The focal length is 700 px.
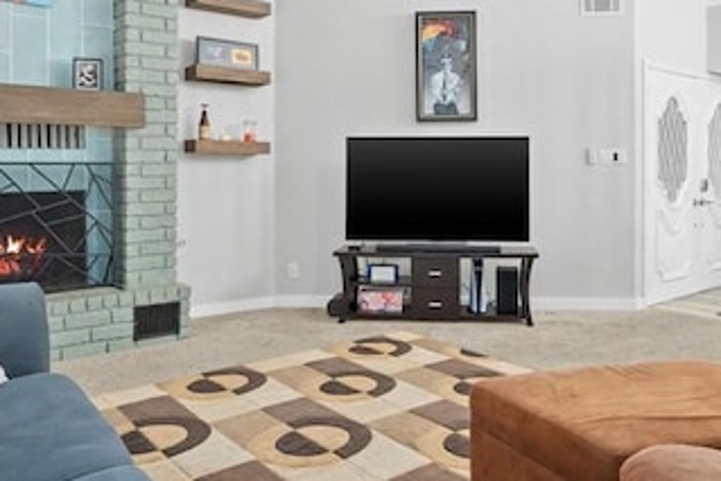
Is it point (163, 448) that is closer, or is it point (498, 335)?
point (163, 448)

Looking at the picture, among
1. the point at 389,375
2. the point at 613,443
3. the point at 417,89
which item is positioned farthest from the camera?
the point at 417,89

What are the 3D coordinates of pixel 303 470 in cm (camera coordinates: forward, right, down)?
(246, -18, 77)

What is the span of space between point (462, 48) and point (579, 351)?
244 cm

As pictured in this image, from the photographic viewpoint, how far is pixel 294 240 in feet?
18.1

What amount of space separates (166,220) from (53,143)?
2.61 feet

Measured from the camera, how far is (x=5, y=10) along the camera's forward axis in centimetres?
430

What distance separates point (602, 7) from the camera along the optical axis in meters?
5.10

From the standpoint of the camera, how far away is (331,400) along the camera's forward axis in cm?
316

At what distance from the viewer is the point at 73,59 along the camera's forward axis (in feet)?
14.9

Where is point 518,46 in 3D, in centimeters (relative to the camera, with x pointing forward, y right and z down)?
(518, 122, -149)

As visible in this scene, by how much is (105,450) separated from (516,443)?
40.1 inches

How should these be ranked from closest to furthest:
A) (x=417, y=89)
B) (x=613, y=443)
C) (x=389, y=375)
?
(x=613, y=443), (x=389, y=375), (x=417, y=89)

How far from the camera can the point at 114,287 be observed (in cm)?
452

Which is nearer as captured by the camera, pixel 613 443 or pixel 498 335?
pixel 613 443

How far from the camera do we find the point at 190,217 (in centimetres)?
518

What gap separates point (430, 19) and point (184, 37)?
1.79 m

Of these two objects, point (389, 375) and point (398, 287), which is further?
point (398, 287)

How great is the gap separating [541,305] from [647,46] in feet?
7.24

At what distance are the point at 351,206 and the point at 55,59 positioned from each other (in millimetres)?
2079

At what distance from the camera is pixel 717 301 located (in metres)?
5.42

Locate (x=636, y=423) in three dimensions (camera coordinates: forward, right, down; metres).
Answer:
(1.68, 0.68, 0.45)

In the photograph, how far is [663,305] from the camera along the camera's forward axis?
530 centimetres
